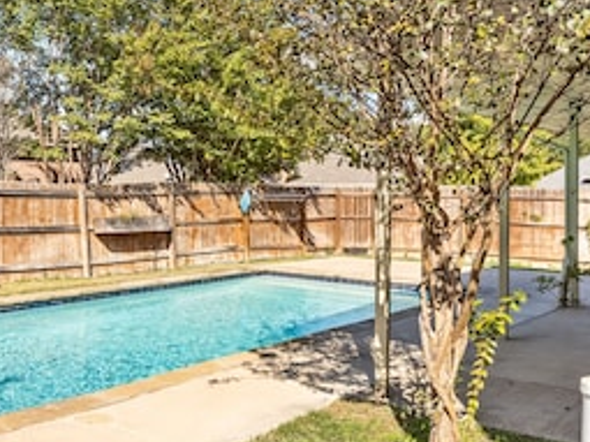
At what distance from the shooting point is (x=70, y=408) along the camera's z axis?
461 centimetres

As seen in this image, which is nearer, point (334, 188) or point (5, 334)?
point (5, 334)

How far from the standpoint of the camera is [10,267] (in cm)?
1065

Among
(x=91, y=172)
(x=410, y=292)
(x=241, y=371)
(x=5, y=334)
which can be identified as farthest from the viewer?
(x=91, y=172)

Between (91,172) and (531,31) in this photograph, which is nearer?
(531,31)

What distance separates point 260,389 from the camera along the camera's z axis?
5.28 meters

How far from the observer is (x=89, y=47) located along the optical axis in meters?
13.2

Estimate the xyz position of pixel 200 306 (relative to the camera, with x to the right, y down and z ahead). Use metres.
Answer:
(-1.59, 1.39, 11.08)

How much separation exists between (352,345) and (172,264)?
23.9 feet

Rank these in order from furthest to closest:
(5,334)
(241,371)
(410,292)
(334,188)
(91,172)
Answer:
(334,188) → (91,172) → (410,292) → (5,334) → (241,371)

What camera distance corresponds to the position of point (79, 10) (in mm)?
12723

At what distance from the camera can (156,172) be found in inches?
904

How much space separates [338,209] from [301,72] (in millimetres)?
13631

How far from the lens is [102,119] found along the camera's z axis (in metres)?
13.2

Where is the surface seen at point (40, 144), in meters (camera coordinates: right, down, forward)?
(-5.44, -1.63, 13.84)

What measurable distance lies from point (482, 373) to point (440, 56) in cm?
161

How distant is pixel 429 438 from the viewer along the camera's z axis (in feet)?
13.2

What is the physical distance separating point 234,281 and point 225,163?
3.38 meters

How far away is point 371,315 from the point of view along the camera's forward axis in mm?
9539

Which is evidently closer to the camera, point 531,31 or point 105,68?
point 531,31

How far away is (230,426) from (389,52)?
2.51m

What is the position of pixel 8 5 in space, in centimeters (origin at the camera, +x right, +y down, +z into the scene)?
(-576, -433, 1284)

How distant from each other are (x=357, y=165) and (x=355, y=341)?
11.1 feet
